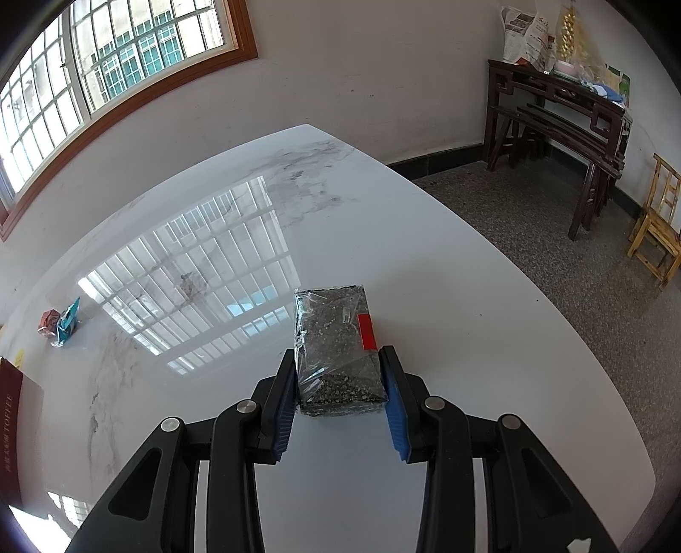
Work out whether point x=425, y=434 or point x=313, y=365 is the more distant one. Reply in plain English. Answer: Point x=313, y=365 sits farther back.
Work out whether point x=465, y=179 or the dark sesame bar at x=336, y=347 is the more distant one. Reply in plain English. Answer: Point x=465, y=179 sits farther back.
Work out whether the worktop at x=468, y=340 or point x=122, y=341 is the more distant one. Reply in plain English. Answer: Point x=122, y=341 sits farther back.
Work out whether point x=341, y=312 or point x=282, y=179 is the more distant one. Reply in plain English. Answer: Point x=282, y=179 sits farther back.
what is distance of point x=222, y=423 to the camera
Reply in plain English. Answer: 6.8 cm or so.
